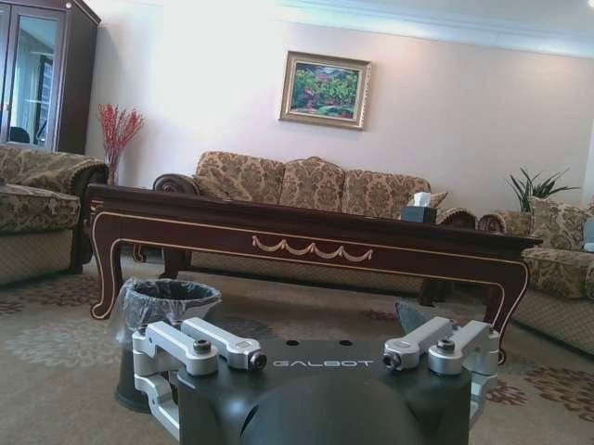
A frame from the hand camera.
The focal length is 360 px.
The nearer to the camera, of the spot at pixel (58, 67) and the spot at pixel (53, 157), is the spot at pixel (53, 157).
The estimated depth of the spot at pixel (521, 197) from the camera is 3.3 metres.
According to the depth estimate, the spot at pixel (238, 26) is 3.4 metres from the camera.
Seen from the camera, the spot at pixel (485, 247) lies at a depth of 1.4 metres.
